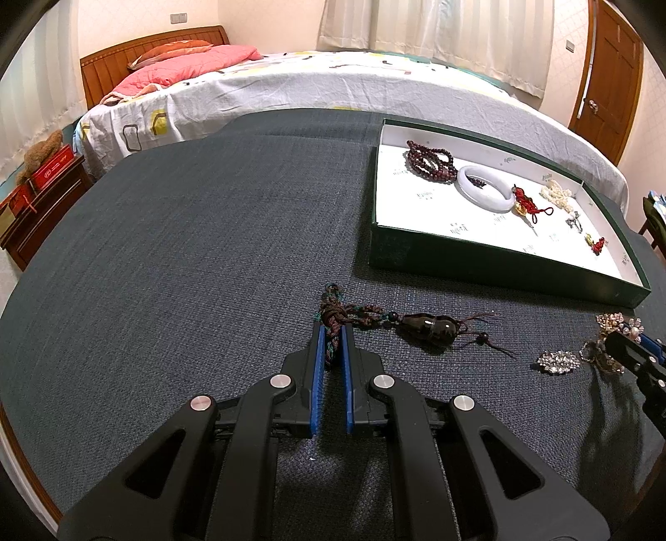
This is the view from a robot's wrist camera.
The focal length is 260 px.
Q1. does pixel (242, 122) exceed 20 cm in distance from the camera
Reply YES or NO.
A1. YES

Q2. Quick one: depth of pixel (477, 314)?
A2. Along the camera's viewing axis, pixel (477, 314) is 14.0 cm out.

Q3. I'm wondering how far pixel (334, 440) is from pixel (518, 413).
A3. The segment joining pixel (518, 413) and pixel (334, 440) has a length of 10.2 cm.

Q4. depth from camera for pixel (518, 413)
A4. The z-distance from the camera to pixel (518, 413) is 9.7 cm.

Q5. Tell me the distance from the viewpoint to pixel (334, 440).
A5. From the lens, pixel (334, 440) is about 9.8 cm away.

